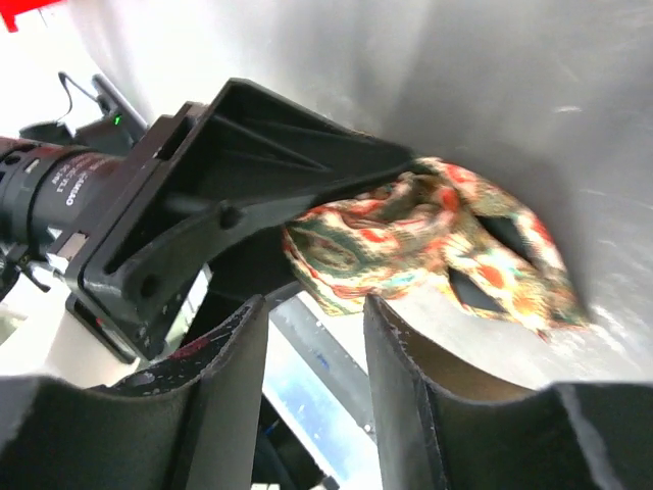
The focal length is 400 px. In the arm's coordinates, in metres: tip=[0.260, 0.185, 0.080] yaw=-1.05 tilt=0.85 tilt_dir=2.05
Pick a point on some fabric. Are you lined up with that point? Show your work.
Fabric: pixel (395, 239)
Going straight down, the gripper lands at: (349, 278)
Offset right in the image ≈ 0.008 m
Offset up in the image ≈ 0.020 m
Image right, in the arm's axes = (cos(yaw), sin(yaw)) = (cos(-1.05), sin(-1.05)) = (0.498, -0.867)
Image up, in the arm's axes = (-sin(yaw), cos(yaw)) = (0.867, 0.498)
Move = offset right × image right + offset up × image up = 0.008 × (0.498, -0.867) + 0.020 × (0.867, 0.498) = (0.021, 0.003) m
Goal = tip + move = (0.260, 0.185) + (0.021, 0.003) = (0.281, 0.188) m
Length of the move = √(0.021² + 0.003²) = 0.021 m
Lined up (within 0.02 m)? 0.021 ≥ 0.02, so no
